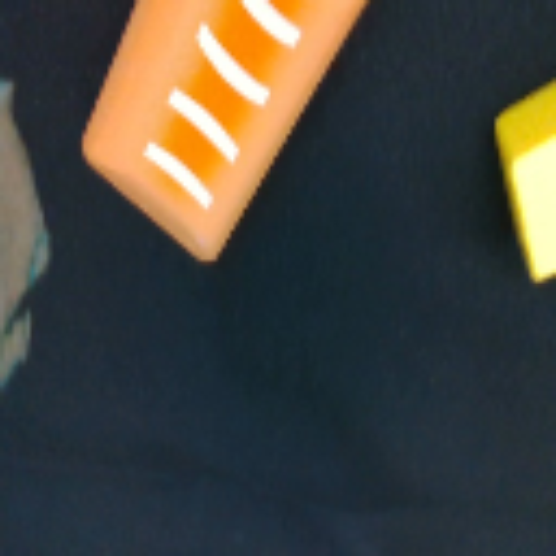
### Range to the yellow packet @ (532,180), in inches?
around 6.1in

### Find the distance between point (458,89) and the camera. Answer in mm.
around 165mm

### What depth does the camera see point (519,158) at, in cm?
around 15.3cm

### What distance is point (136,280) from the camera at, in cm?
around 19.3cm

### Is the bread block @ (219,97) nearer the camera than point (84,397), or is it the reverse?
the bread block @ (219,97)

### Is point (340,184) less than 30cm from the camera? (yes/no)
yes

